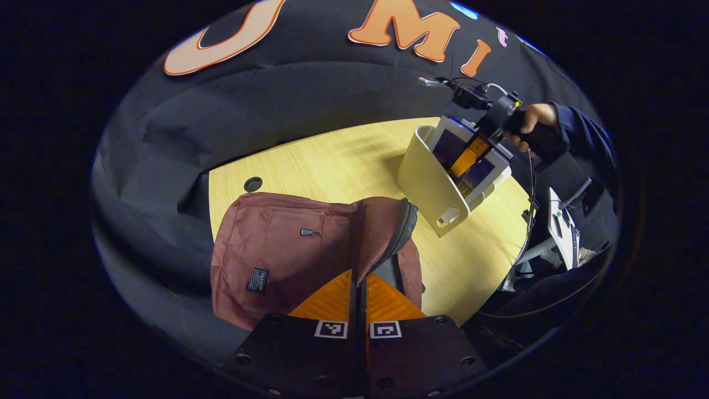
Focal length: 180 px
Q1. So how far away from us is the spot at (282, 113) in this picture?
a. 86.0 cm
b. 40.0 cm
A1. b.

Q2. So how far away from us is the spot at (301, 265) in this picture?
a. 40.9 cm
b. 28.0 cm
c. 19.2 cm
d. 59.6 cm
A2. b.

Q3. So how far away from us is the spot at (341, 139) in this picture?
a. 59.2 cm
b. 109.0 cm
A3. a.

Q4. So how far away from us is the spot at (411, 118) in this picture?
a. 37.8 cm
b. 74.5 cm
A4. b.

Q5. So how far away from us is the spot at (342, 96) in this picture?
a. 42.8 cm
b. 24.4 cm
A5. a.

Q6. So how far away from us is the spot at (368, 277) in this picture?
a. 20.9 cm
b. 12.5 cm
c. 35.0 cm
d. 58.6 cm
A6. b.

